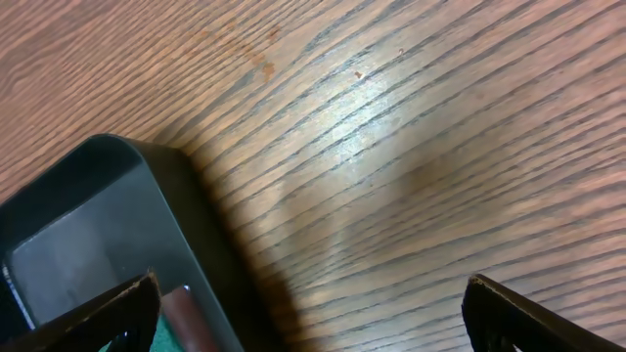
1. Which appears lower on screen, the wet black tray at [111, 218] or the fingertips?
In the picture, the fingertips appear lower than the wet black tray at [111, 218].
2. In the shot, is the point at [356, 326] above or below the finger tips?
In the shot, the point at [356, 326] is below the finger tips.
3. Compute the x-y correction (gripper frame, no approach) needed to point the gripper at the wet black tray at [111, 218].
Aligning the claw with the wet black tray at [111, 218] in the gripper's own frame takes 12.7 cm to the left and 3.8 cm down.
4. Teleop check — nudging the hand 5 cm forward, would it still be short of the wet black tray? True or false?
true
